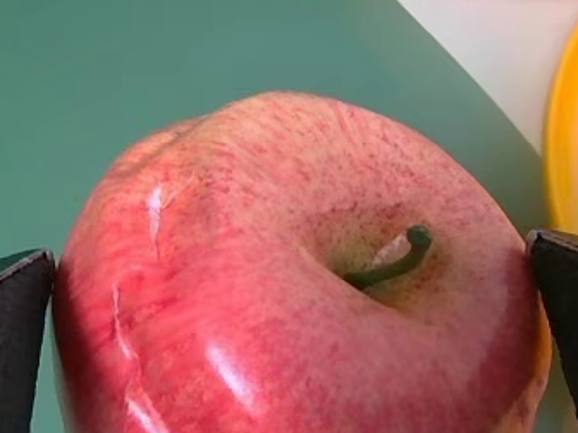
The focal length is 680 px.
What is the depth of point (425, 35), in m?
0.215
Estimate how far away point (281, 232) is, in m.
0.088
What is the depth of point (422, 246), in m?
0.095
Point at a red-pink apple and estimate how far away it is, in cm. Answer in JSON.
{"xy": [284, 346], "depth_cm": 7.8}
